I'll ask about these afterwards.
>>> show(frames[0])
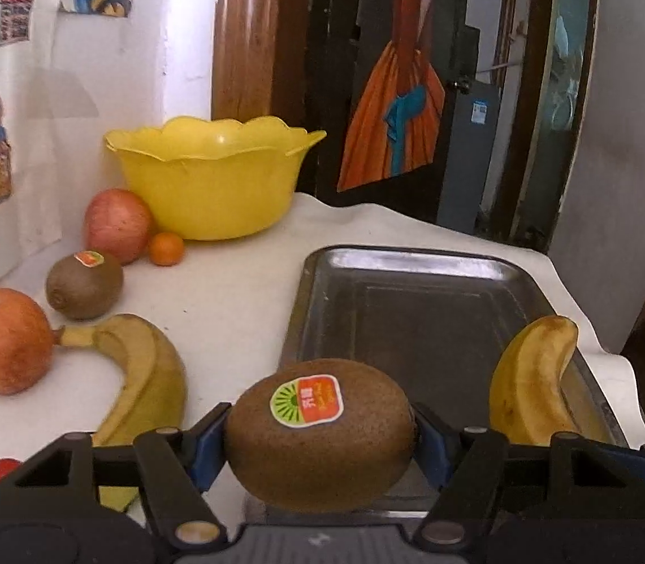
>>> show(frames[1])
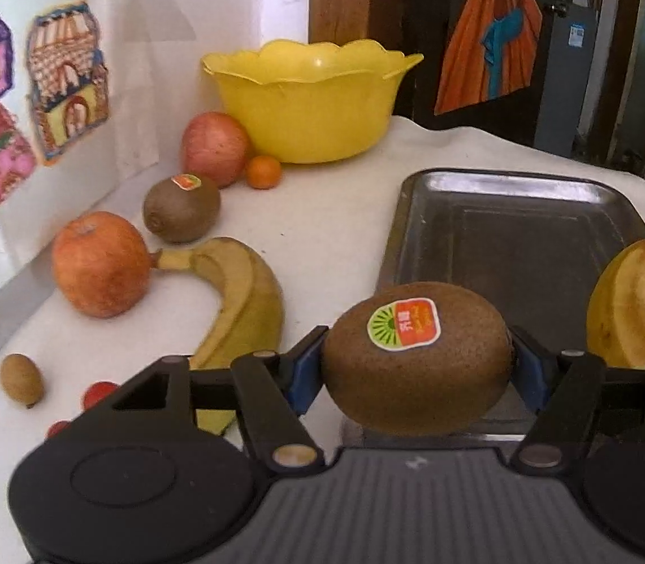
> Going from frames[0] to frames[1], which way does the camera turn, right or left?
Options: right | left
left
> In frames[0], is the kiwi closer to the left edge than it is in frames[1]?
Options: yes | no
yes
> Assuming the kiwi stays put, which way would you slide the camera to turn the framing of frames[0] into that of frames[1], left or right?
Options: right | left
left
